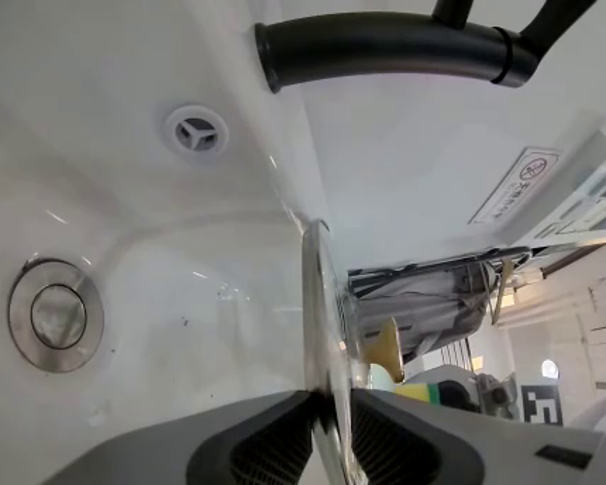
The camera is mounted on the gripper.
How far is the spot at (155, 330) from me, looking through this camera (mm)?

146 mm

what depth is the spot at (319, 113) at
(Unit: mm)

237 mm

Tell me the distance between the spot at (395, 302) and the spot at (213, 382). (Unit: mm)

789 mm

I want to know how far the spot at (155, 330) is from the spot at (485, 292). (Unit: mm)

1065 mm

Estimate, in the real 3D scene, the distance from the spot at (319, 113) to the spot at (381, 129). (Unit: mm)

84 mm

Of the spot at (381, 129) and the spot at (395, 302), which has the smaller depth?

the spot at (381, 129)

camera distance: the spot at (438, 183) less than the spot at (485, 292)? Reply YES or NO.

YES

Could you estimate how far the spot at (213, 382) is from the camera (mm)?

179 mm

